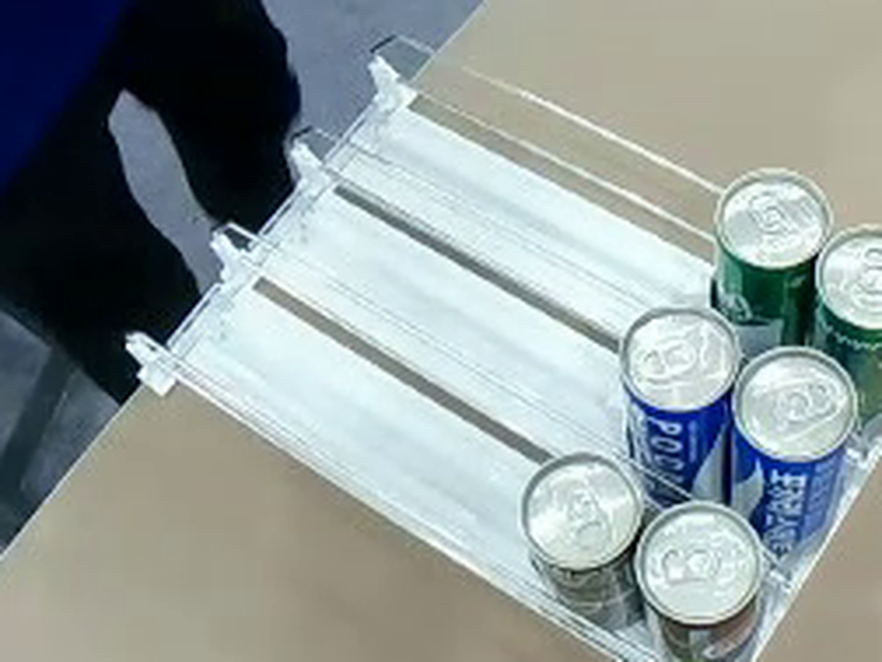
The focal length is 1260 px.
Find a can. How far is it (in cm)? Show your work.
Pixel: (792, 397)
Opposite edges: (736, 451), (845, 451)
Span in the image = 845 - 736 = 109 px
True span: about 4.4 cm
Distance from the camera = focal length * true span / span in the image = 1260 * 4.4 / 109 = 50.9 cm
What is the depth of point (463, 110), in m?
0.77
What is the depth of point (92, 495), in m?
0.68
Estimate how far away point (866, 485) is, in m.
0.64
